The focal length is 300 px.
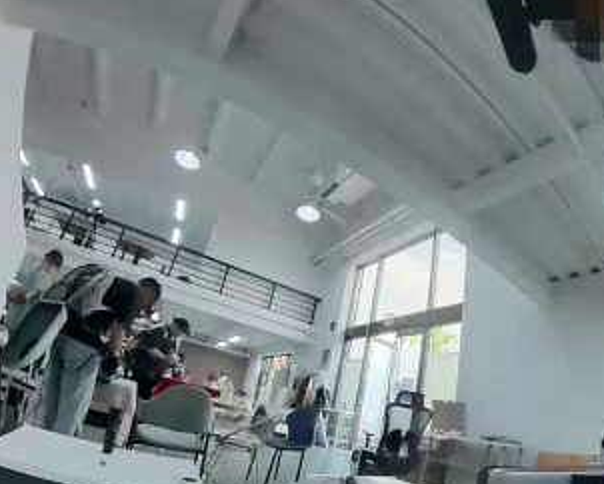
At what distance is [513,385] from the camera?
2.77 m

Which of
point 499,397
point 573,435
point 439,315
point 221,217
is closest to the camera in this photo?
point 573,435

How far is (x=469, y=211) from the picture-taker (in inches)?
87.72

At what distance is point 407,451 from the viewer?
239.2 cm

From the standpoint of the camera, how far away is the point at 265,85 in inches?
70.97

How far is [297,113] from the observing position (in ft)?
6.11

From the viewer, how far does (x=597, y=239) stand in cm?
213.3

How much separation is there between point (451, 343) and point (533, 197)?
3.07 metres

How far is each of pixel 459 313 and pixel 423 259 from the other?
1727mm

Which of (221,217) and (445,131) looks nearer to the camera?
(445,131)

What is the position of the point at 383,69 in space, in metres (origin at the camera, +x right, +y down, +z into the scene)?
(0.449, -1.061, 1.746)

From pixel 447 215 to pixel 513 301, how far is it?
2.21 metres

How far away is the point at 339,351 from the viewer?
259.20 inches

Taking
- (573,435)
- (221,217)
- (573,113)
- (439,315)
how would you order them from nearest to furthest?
(573,113) < (573,435) < (439,315) < (221,217)

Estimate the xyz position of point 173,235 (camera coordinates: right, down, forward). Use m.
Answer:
(-3.391, -0.276, 7.932)

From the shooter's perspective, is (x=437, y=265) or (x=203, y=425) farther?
(x=437, y=265)

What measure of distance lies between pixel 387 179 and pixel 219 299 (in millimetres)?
5859

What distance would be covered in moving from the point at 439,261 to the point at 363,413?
3415 mm

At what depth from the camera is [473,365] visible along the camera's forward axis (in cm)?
341.7

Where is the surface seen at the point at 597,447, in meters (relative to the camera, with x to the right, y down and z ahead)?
(2.869, 1.802, 1.595)

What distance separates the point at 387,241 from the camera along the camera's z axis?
6.86 metres

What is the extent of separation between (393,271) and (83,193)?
796.4 centimetres

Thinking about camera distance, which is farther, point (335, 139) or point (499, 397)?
point (499, 397)
